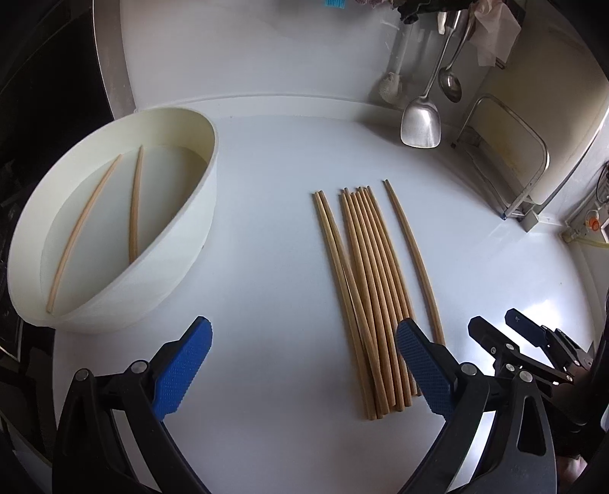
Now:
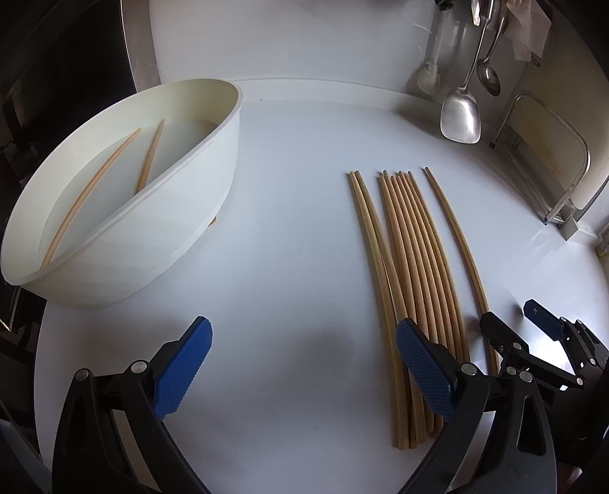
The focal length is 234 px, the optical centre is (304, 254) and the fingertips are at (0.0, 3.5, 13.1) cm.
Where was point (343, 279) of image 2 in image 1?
[312, 292]
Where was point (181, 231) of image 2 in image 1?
[181, 263]
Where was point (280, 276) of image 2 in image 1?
[261, 293]
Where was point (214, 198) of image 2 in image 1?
[203, 230]
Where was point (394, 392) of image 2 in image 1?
[359, 378]
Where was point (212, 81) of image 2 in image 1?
[187, 111]
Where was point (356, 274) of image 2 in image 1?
[323, 287]
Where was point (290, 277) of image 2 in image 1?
[269, 293]
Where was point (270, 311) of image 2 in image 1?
[255, 323]
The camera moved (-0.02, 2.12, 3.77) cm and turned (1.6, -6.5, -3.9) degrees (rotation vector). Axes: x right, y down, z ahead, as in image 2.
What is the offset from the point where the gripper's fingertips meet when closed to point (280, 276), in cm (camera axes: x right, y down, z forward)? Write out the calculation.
In image 1: (261, 293)
Lens distortion: small
With the camera's turn undone = (261, 293) rotated by (-1.6, 6.5, 3.9) degrees = (285, 297)
Disparity in y = 297 - 276 = 21 px
Pixels from centre = 297 - 254 = 43 px
Depth = (focal length · move down - pixels from centre · move ahead) / disparity = (234 · 2.12 - 43 · 3.77) / 21 = (496.08 - 162.11) / 21 = 333.97 / 21 = 15.9 cm
Right of the camera = (x - centre x) · depth / focal length = (280 - 304) · 15.9 / 234 = -1.6 cm
Down from the camera = (y - centre y) · depth / focal length = (276 - 254) · 15.9 / 234 = 1.5 cm
From the fingertips = (right, down, depth) - fingertips = (-1.6, 1.5, 15.9) - (0.0, 3.5, 13.1) = (-1.6, -2.0, 2.8) cm
Is that point where the fingertips would close? no
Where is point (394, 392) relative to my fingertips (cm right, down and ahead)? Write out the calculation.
In image 1: (359, 378)
Lens distortion: too large to triangulate
Depth ≈ 11.8 cm
Right of the camera ≈ 5.5 cm
Down from the camera ≈ 8.5 cm
From the fingertips = (right, down, depth) - fingertips = (5.5, 8.5, 11.8) - (0.0, 3.5, 13.1) = (5.5, 5.0, -1.3) cm
Is that point where the fingertips would close? no
